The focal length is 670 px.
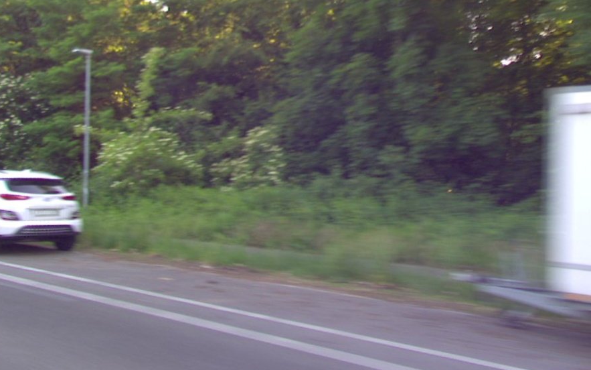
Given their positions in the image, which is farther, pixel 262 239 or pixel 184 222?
pixel 184 222

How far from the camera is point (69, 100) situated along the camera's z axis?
86.0ft

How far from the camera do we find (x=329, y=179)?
67.9 ft

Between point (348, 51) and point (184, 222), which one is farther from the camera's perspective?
point (348, 51)

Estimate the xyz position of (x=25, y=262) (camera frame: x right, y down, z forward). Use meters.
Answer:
(-4.72, 1.31, 11.84)

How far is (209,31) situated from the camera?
2982 cm

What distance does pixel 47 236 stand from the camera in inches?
501

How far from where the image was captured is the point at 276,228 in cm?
1571

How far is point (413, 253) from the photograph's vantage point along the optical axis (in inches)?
511

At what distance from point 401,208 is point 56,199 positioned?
7523 millimetres

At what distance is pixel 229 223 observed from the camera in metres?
16.7

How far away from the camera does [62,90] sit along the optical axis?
88.4ft

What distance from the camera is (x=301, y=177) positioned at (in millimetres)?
20420

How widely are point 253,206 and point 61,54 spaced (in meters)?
13.0

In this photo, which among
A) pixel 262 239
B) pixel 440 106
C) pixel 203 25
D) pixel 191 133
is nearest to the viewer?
pixel 262 239

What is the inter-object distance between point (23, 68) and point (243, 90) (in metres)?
11.2

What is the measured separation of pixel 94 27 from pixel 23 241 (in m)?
15.3

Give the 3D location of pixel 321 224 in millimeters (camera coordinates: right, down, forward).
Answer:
(611, 890, 15566)

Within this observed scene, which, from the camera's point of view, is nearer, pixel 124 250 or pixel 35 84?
pixel 124 250

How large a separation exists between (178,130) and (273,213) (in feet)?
38.3

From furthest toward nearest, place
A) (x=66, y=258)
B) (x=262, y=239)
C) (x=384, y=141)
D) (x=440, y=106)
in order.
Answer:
(x=384, y=141)
(x=440, y=106)
(x=262, y=239)
(x=66, y=258)

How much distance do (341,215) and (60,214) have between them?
6141 millimetres

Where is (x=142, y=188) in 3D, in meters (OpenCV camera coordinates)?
(-4.82, 0.09, 21.15)
